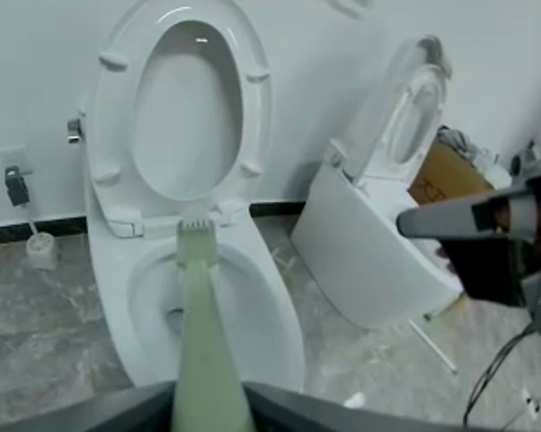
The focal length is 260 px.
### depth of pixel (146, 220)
Roughly 48.7 centimeters.

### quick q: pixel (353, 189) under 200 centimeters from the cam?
Yes.

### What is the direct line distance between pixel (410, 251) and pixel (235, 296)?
Roughly 56.4 centimeters.

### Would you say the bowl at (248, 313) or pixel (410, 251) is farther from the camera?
Pixel (410, 251).

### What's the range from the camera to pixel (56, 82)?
Roughly 51.9 centimeters.

